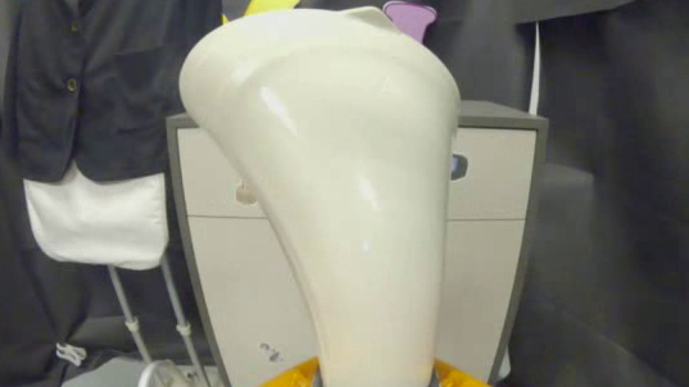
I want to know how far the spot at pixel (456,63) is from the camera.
42.4in
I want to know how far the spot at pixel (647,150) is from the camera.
24.4in
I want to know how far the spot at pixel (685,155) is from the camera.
20.6in
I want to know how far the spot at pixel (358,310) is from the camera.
4.9in
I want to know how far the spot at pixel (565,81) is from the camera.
34.0in
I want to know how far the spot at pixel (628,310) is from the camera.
26.5in
